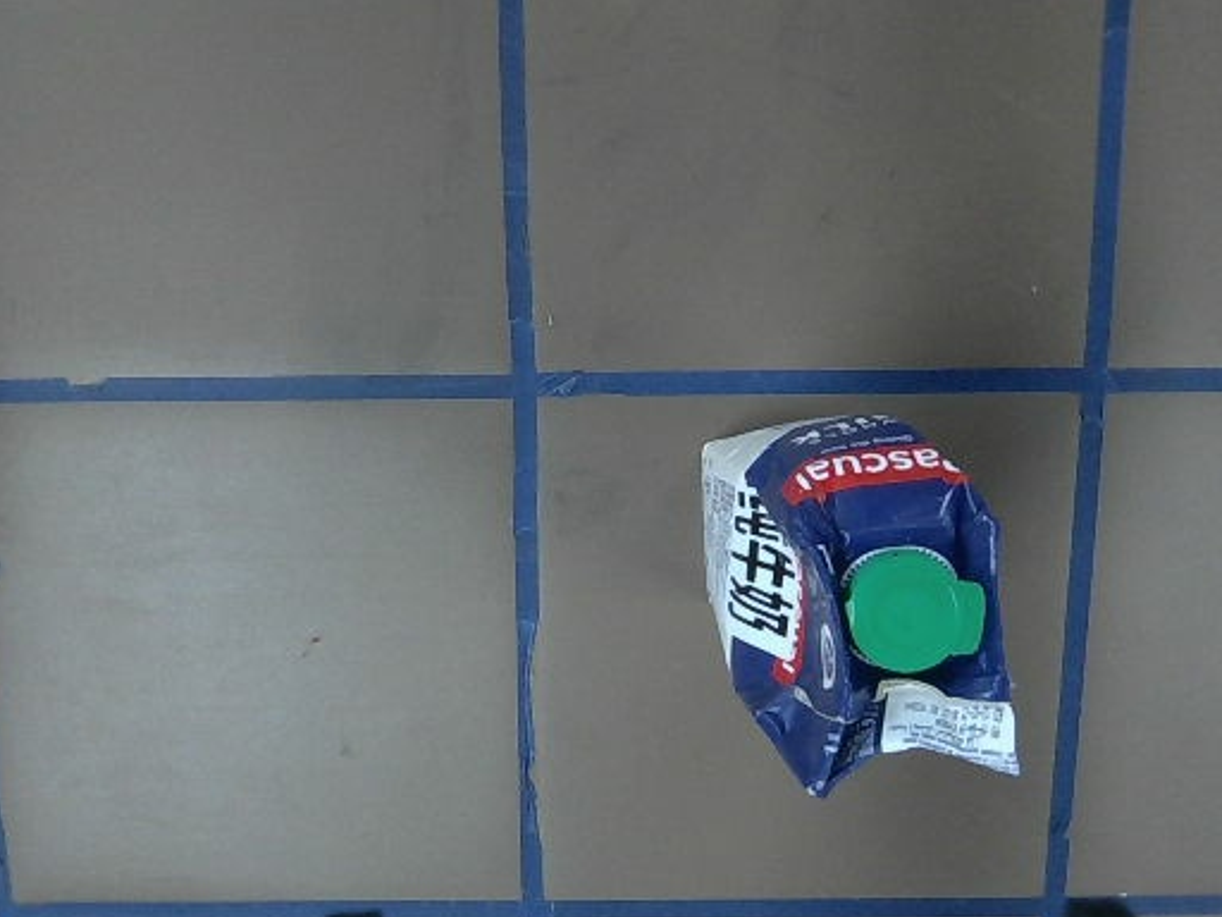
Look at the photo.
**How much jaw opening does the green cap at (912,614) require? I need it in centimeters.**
3.5 cm

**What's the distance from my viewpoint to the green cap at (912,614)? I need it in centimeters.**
28.4 cm

